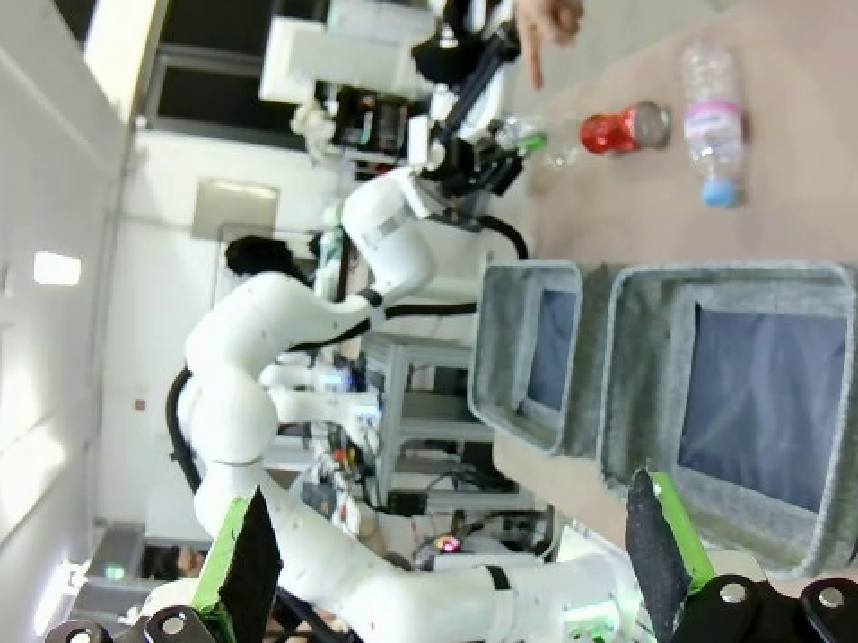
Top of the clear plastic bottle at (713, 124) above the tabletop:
4.8 cm
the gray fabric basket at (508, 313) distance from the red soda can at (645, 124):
37.2 cm
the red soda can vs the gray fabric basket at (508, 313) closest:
the red soda can
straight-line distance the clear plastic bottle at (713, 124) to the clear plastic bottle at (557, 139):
41.4 cm
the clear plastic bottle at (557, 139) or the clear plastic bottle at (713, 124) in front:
the clear plastic bottle at (713, 124)
